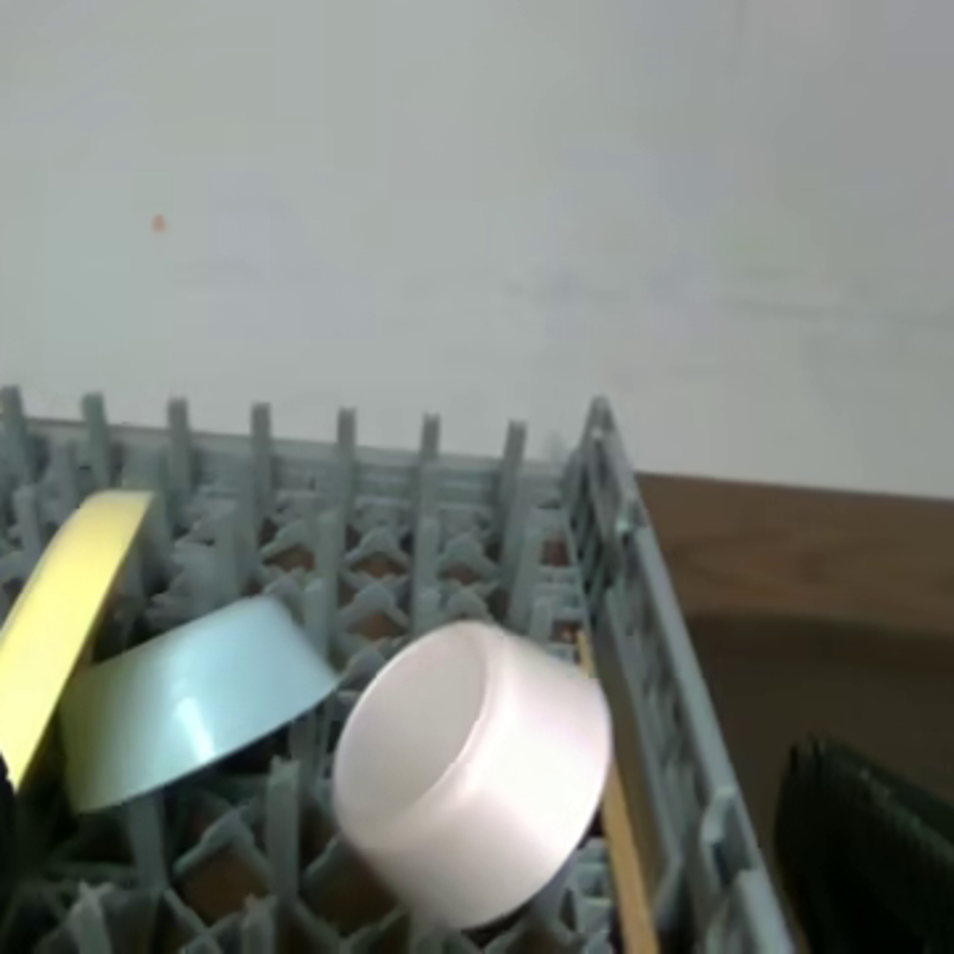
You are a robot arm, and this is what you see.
How far in the gripper's pointing direction does the light blue bowl at (208, 687) lie beyond the fingertips? (Unit: m)
0.180 metres
Which way should the end effector shift to line up with the light blue bowl at (208, 687), left or right?
left
